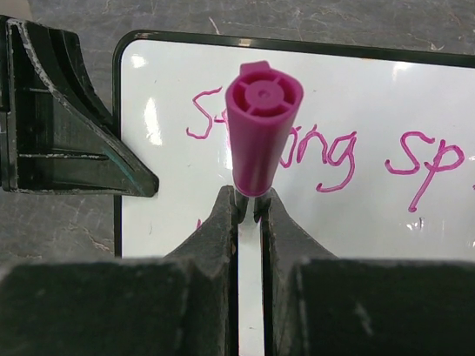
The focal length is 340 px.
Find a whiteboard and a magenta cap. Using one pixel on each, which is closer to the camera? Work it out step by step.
Whiteboard: at (407, 158), depth ≈ 17.1 cm
Magenta cap: at (264, 97), depth ≈ 6.0 cm
Depths: 6.0 < 17.1
Closer to the camera: magenta cap
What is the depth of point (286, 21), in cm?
37.1
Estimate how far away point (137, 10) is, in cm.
42.1
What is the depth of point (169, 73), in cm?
20.2
